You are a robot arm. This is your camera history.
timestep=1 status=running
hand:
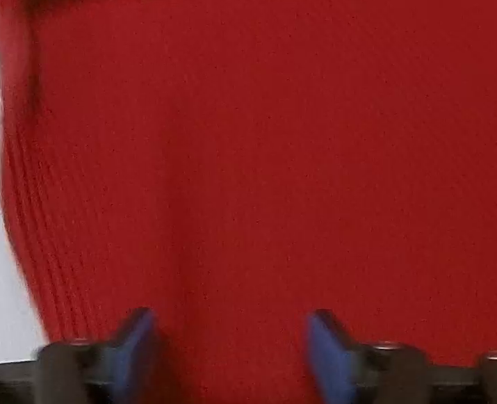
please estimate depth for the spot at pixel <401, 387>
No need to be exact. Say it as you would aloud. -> eighty-six millimetres
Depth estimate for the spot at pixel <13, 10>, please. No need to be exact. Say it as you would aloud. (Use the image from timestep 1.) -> two hundred seventy-six millimetres
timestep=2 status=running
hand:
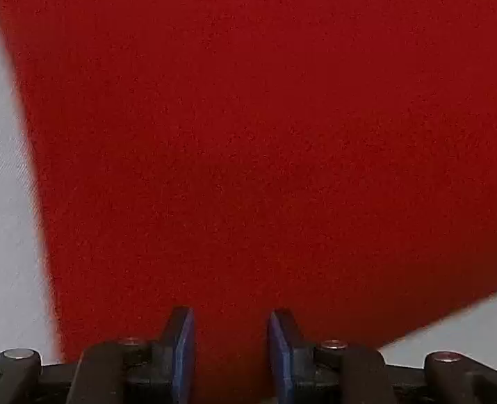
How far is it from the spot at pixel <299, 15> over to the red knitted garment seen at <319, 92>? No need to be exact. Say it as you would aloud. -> forty millimetres
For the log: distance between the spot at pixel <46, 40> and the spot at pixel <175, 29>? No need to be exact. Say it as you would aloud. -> fifty-seven millimetres
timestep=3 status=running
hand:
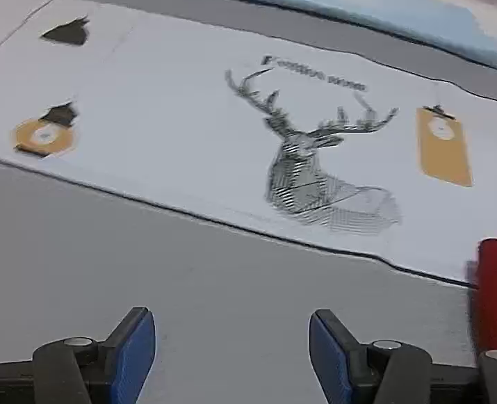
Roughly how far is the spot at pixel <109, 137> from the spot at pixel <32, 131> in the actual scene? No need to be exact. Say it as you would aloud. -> seventy-three millimetres
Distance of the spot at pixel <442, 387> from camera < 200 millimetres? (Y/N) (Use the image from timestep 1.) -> Y
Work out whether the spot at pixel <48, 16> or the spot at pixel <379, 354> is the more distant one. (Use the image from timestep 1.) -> the spot at pixel <48, 16>
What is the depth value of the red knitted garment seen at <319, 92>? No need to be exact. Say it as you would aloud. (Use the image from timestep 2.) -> two hundred eight millimetres
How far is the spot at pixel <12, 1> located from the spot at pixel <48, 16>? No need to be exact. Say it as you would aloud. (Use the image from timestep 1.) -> thirty millimetres
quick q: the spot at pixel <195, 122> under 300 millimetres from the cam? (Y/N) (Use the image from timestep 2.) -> Y
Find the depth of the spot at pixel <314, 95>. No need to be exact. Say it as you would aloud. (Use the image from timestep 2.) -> two hundred seven millimetres
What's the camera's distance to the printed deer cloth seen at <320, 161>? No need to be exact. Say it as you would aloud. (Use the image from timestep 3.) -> four hundred seventy-five millimetres
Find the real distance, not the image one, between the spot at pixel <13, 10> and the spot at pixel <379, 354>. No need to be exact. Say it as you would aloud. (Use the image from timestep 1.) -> two hundred eighty-four millimetres
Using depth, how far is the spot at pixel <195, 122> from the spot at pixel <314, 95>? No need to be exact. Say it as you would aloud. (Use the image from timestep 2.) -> forty-nine millimetres
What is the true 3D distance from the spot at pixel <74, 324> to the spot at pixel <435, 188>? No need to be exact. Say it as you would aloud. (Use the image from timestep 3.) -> three hundred forty-three millimetres
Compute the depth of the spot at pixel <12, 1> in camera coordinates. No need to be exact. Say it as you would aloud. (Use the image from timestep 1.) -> two hundred seventy-nine millimetres
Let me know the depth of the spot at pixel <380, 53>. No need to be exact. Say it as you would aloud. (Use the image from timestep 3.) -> six hundred thirty-eight millimetres
